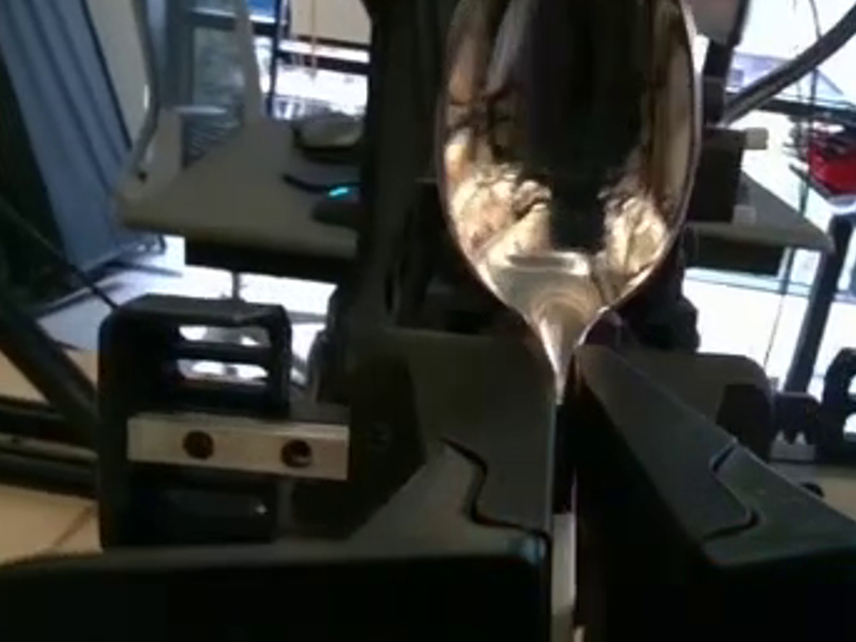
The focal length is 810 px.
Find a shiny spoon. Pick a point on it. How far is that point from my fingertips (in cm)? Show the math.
Where the fingertips would meet: at (581, 373), depth ≈ 10.9 cm
Shiny spoon: at (567, 161), depth ≈ 11.9 cm
Forward = object depth - fingertip depth = 11.9 - 10.9 = 1.0 cm
Right of the fingertips ≈ -0.1 cm
Down from the fingertips ≈ -2.9 cm
Straight-line distance = √(forward² + right² + down²) = √(1.0² + (-0.1)² + (-2.9)²) = 3.1 cm
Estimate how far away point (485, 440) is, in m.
0.074
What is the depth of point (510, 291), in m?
0.111
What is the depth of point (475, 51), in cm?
12.2
